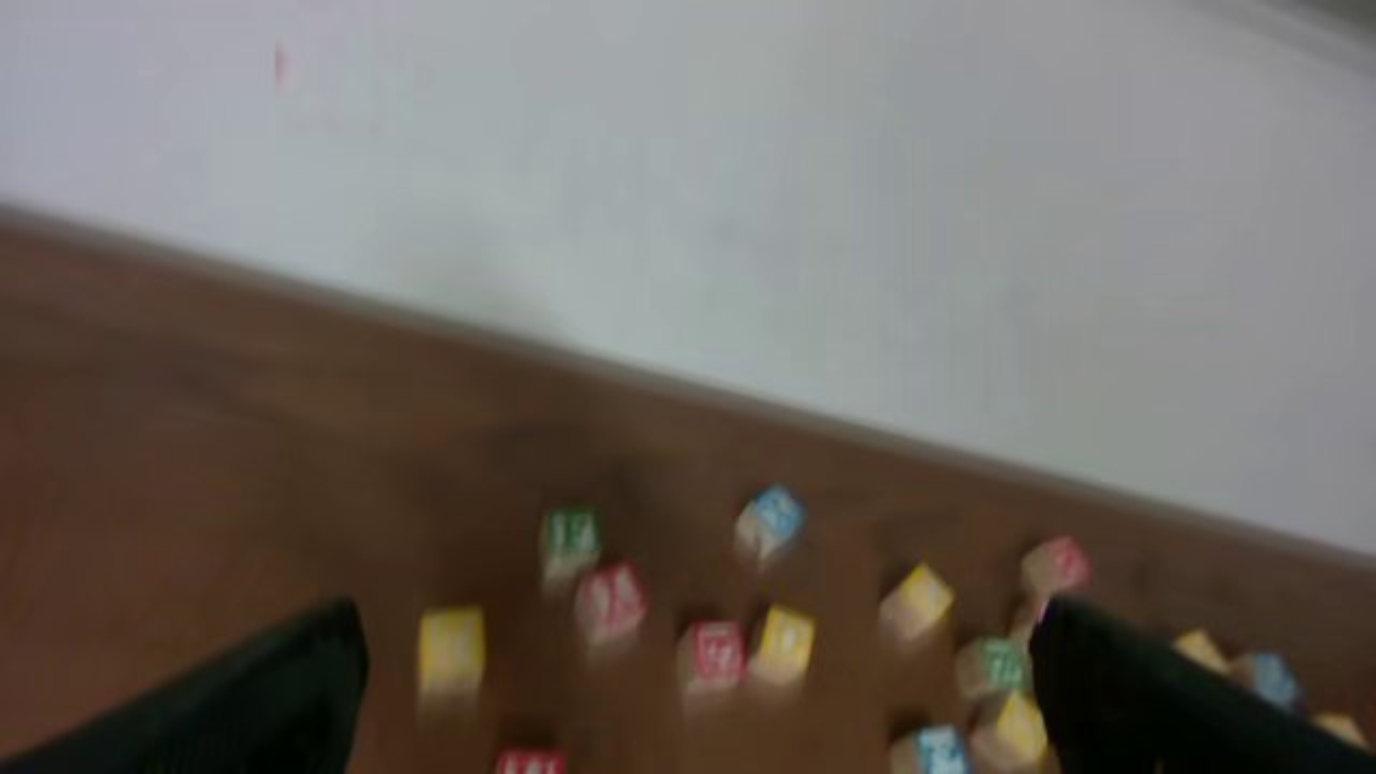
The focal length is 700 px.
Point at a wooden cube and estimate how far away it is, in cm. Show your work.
Position in the image: (914, 609)
Edges: (892, 630), (941, 581)
Size in pixels = √((941 - 892)² + (630 - 581)²) = 69 px
Physical size ≈ 4.7 cm
Distance from the camera = focal length · physical size / size in pixels = 700 · 4.7 / 69 = 47.7 cm
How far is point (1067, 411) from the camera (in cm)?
56.6
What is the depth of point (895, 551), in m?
0.517
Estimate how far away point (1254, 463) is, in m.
0.599
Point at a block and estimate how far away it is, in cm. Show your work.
Position in the image: (785, 635)
Edges: (771, 682), (795, 611)
Size in pixels = √((795 - 771)² + (682 - 611)²) = 75 px
Physical size ≈ 4.5 cm
Distance from the camera = focal length · physical size / size in pixels = 700 · 4.5 / 75 = 42.0 cm
